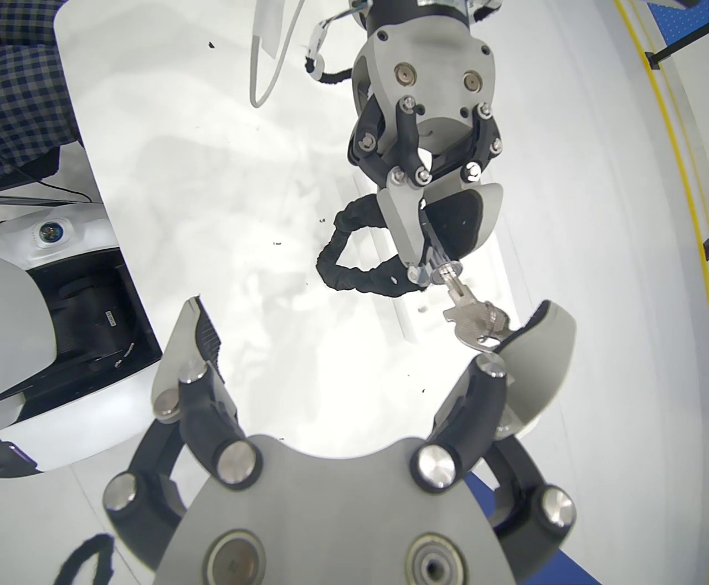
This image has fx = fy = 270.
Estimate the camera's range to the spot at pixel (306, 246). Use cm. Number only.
42.6
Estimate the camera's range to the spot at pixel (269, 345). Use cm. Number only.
41.1
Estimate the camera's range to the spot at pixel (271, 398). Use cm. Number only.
41.1
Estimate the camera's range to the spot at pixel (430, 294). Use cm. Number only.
44.7
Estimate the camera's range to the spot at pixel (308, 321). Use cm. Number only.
42.7
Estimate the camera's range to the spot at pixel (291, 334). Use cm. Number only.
42.0
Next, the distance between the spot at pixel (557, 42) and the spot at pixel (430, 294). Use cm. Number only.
202.5
